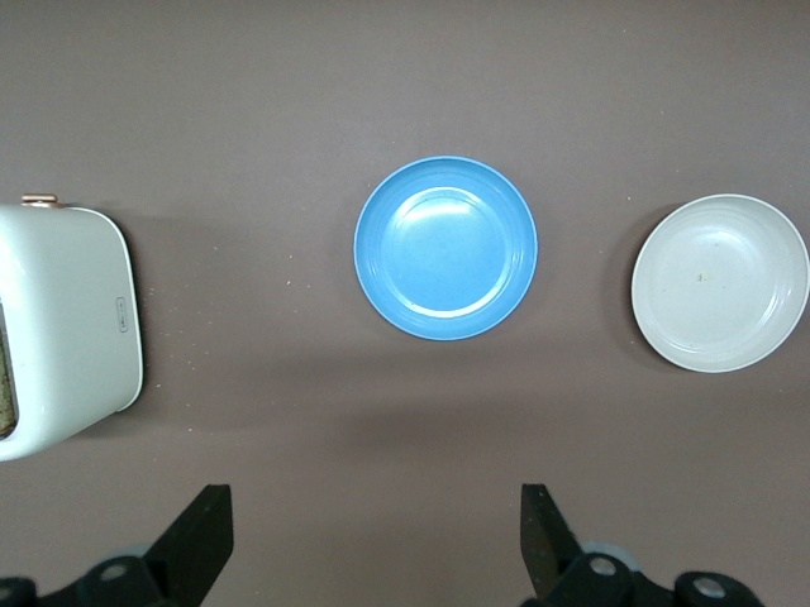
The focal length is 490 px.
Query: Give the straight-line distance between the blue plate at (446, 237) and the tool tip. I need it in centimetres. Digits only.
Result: 40.9
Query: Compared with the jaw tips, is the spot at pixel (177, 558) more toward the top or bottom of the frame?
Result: bottom
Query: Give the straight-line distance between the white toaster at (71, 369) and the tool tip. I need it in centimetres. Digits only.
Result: 40.3
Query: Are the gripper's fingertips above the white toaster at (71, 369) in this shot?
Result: no
